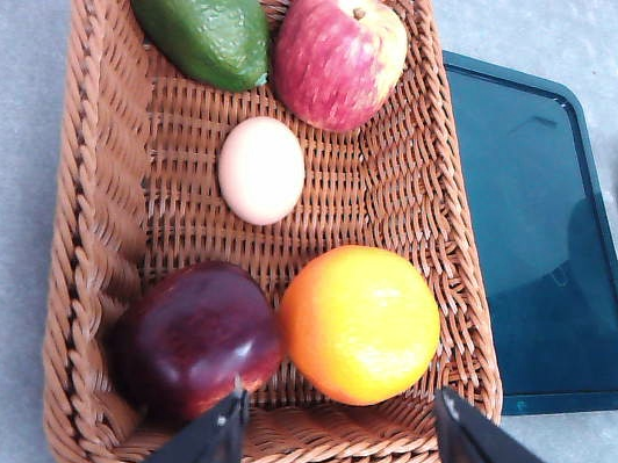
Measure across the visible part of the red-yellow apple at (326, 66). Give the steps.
Actual size ≈ 7.3 cm
Opposite edges: (272, 66), (404, 66)
Size in the image = 404 - 272 = 132 px
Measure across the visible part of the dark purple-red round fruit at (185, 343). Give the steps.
Actual size ≈ 7.0 cm
Opposite edges: (113, 378), (269, 305)
Size in the image = √((269 - 113)² + (378 - 305)²) = 172 px
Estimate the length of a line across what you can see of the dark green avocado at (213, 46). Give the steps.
Actual size ≈ 6.0 cm
Opposite edges: (157, 46), (268, 46)
Size in the image = 268 - 157 = 111 px
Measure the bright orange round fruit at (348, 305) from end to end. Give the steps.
Actual size ≈ 7.4 cm
Opposite edges: (317, 258), (405, 390)
Size in the image = √((405 - 317)² + (390 - 258)²) = 159 px
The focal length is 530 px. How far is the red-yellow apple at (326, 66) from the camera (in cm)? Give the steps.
Depth = focal length × actual size / size in the image = 530 × 7.3 / 132 = 29.3 cm
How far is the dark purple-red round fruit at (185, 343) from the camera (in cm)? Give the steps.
Depth = focal length × actual size / size in the image = 530 × 7.0 / 172 = 21.6 cm
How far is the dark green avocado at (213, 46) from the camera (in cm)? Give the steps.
Depth = focal length × actual size / size in the image = 530 × 6.0 / 111 = 28.6 cm
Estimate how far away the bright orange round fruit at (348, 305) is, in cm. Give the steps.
Depth = focal length × actual size / size in the image = 530 × 7.4 / 159 = 24.7 cm
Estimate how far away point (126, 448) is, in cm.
19.2
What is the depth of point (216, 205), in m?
0.286
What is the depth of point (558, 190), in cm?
42.3
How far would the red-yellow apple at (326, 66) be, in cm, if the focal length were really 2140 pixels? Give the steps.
Depth = focal length × actual size / size in the image = 2140 × 7.3 / 132 = 118.3 cm
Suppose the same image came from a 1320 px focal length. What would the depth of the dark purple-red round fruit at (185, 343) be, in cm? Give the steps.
Depth = focal length × actual size / size in the image = 1320 × 7.0 / 172 = 53.7 cm
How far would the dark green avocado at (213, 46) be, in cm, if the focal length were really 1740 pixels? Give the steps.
Depth = focal length × actual size / size in the image = 1740 × 6.0 / 111 = 94.1 cm
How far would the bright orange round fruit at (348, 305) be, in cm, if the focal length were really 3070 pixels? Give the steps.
Depth = focal length × actual size / size in the image = 3070 × 7.4 / 159 = 142.9 cm
